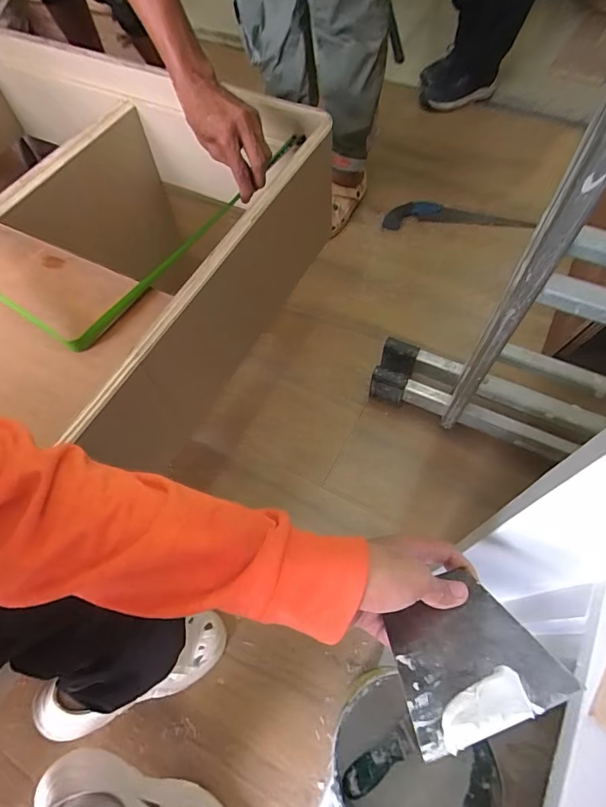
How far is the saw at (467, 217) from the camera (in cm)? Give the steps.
Endpoints: (381, 225), (535, 223)
Actual size ~ 39.0 cm
Size in the image = sqrt((535 - 381)**2 + (225 - 223)**2) = 154 px
Focal length ~ 440 px
Depth = focal length * actual size / size in the image = 440 * 39.0 / 154 = 111.4 cm
